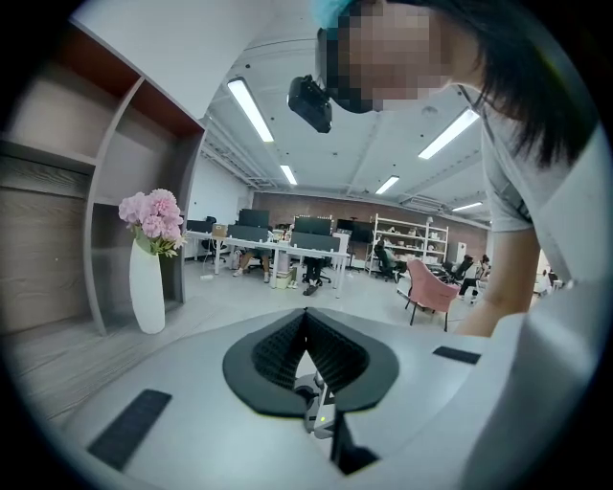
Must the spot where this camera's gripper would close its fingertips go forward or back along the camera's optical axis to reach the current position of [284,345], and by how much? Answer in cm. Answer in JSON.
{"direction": "back", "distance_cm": 3.0}

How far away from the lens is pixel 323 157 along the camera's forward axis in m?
3.189

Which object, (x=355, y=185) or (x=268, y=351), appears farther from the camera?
(x=355, y=185)

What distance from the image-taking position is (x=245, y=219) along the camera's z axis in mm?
2569

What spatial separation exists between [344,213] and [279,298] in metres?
3.746

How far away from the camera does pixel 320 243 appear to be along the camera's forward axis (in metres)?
2.319

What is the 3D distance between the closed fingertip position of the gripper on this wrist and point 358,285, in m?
3.398

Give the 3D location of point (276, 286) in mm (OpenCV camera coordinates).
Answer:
(-480, 782, 2521)

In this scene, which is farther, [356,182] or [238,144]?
[356,182]

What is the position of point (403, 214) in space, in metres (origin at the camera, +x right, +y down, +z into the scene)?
(3.682, -1.044, 4.633)

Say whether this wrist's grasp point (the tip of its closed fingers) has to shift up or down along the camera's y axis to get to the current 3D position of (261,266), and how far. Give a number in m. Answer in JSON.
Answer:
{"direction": "down", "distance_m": 0.473}

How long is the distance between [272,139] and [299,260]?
2.808m

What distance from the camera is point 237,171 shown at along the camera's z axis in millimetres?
3969

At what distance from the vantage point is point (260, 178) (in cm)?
440.3

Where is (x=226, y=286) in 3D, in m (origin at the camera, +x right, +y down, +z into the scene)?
(-1.294, 0.736, 2.235)

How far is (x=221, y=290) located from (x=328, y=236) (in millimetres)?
1908

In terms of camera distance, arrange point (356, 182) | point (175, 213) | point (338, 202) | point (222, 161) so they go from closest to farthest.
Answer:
point (175, 213) < point (222, 161) < point (356, 182) < point (338, 202)

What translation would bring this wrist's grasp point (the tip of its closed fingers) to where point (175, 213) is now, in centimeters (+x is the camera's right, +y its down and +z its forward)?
(-25.7, -11.1, 11.8)

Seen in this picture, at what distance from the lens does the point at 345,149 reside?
274.8 cm

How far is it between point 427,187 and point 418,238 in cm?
199.1

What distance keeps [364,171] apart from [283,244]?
2.987 meters

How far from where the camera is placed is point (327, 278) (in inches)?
121.87

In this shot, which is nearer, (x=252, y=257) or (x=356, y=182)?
(x=252, y=257)

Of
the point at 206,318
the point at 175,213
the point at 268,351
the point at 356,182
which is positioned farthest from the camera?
the point at 356,182

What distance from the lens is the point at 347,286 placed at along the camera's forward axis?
303.3 centimetres

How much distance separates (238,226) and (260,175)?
2.617 m

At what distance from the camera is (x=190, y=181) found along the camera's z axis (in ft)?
1.102
